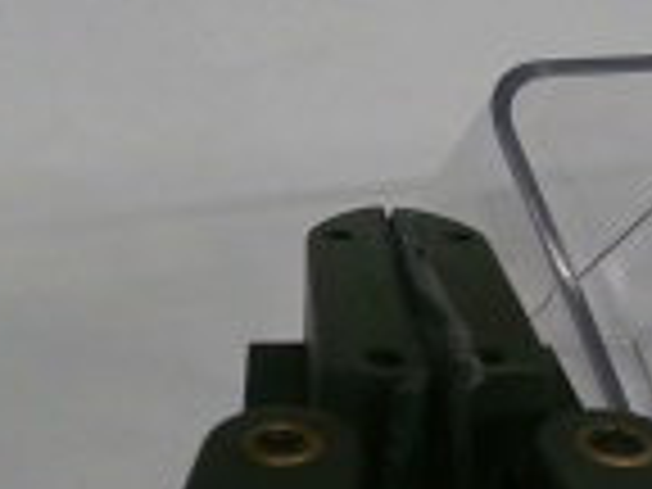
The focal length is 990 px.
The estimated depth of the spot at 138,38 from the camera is 0.214 meters.
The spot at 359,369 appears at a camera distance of 0.085 meters.
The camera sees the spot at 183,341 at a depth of 0.184 meters.
